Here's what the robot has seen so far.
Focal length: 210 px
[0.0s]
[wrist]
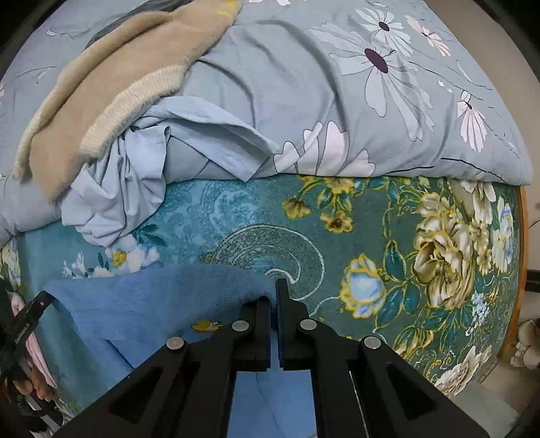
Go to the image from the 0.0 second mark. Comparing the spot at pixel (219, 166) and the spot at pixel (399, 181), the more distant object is the spot at pixel (399, 181).
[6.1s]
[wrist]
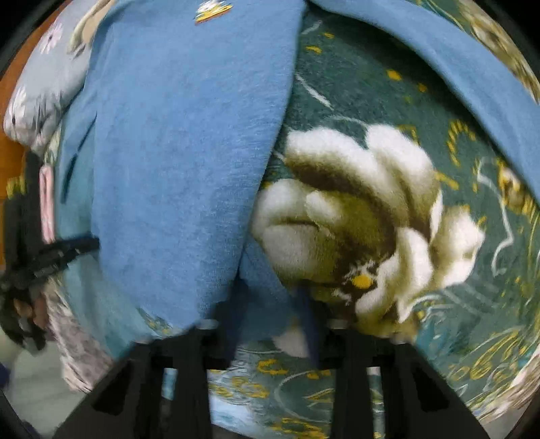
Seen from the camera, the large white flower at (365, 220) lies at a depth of 10.3cm.
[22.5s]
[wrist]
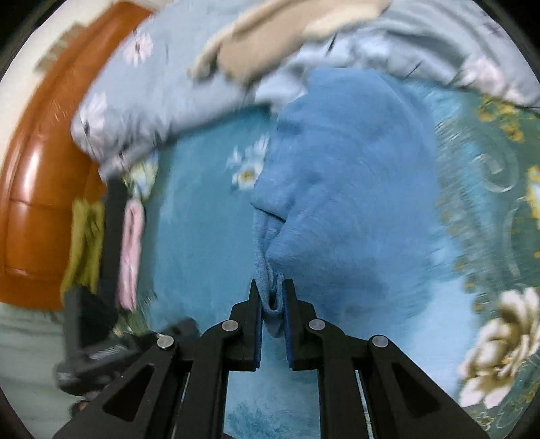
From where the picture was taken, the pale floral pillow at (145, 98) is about 45.1cm away.
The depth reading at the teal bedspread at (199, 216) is 38.1cm.
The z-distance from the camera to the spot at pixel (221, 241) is 34.0cm.
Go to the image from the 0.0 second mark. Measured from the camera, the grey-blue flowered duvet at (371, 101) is 19.5cm away.
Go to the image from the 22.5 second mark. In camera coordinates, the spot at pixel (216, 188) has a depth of 36.6cm.
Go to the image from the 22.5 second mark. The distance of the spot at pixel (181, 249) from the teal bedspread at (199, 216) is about 8.1cm.
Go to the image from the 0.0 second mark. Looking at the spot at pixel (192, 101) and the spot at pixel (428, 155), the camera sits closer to the spot at pixel (192, 101).
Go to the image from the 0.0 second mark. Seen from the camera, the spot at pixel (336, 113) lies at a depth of 20.2cm.
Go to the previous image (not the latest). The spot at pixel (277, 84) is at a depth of 10.0cm.
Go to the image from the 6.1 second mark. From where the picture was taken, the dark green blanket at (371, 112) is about 9.0cm away.
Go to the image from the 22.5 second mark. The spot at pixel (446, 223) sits 16.2cm from the camera.
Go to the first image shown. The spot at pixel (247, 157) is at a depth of 21.0cm.
